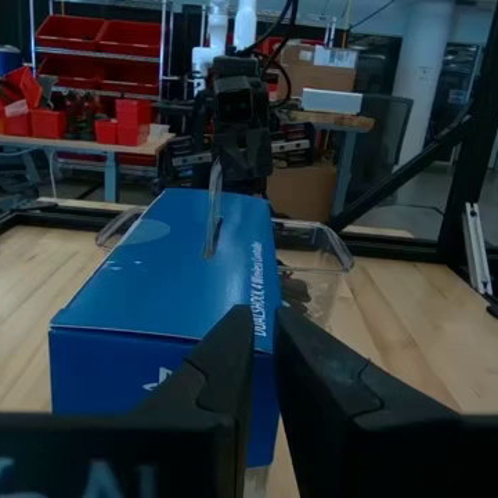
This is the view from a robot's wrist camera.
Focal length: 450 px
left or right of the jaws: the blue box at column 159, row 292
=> Left.
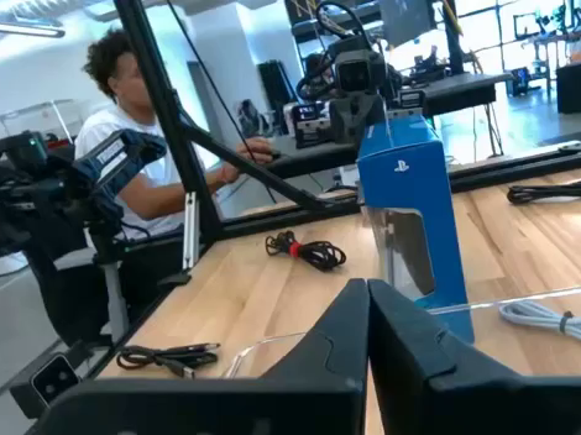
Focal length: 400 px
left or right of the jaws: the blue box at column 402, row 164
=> Right.
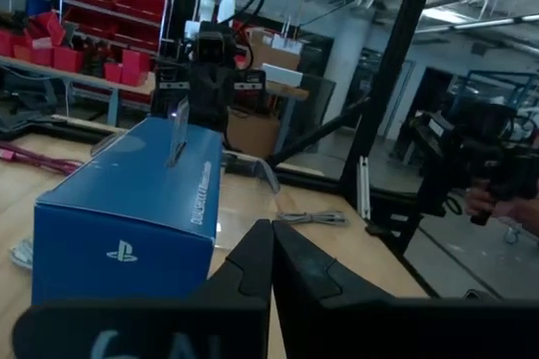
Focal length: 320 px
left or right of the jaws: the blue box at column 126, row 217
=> Left.
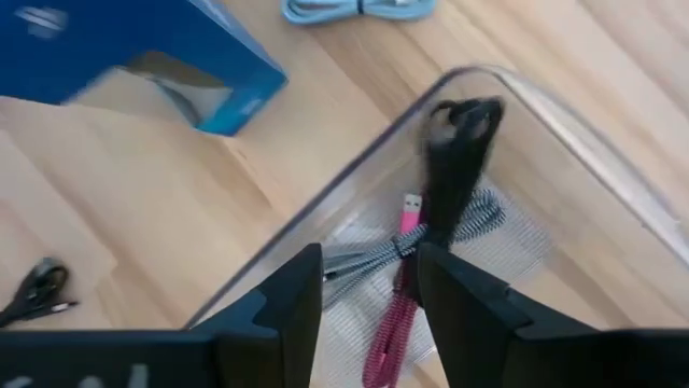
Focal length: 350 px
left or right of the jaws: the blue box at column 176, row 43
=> Left.
